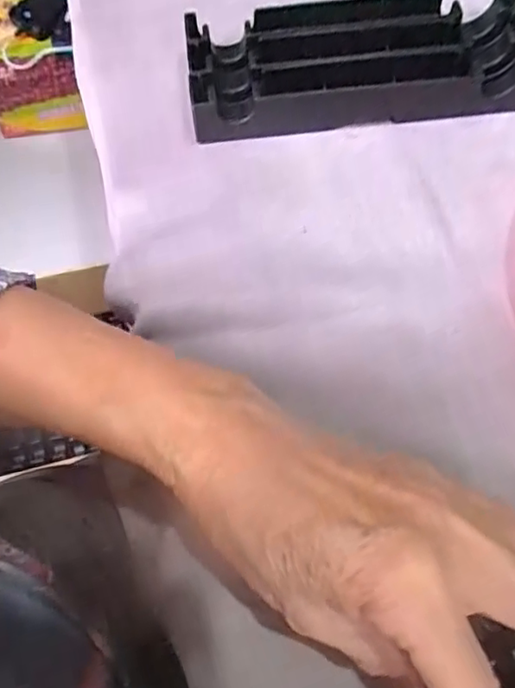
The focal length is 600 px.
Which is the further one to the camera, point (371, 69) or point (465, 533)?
point (371, 69)

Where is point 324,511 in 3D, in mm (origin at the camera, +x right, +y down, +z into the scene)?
(21, 52, 186)

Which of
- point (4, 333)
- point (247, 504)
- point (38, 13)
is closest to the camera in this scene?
point (247, 504)

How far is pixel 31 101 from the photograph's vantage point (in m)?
1.019

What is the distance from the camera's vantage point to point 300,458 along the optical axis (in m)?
0.201

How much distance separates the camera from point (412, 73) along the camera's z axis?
354 millimetres

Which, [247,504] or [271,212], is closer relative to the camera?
[247,504]

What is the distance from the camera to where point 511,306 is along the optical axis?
11.96 inches

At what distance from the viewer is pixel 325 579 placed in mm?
180

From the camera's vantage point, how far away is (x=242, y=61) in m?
0.362

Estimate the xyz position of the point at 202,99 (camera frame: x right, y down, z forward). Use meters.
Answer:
(-0.030, -0.133, 0.336)

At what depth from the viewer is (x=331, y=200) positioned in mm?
344

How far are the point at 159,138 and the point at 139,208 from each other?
46 mm

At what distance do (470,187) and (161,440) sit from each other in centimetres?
23.7

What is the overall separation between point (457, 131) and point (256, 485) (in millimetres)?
271

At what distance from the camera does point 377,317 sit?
0.301 metres

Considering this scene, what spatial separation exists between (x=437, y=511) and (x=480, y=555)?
17 millimetres

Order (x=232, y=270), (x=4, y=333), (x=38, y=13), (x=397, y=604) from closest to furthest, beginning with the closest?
(x=397, y=604) → (x=4, y=333) → (x=232, y=270) → (x=38, y=13)

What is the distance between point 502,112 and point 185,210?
19.8 cm

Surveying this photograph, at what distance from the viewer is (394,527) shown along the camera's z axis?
7.01 inches

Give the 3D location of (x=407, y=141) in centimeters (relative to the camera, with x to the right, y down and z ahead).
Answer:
(8.7, -11.8, 36.3)

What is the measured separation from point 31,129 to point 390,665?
3.560 feet

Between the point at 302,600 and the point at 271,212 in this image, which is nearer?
the point at 302,600
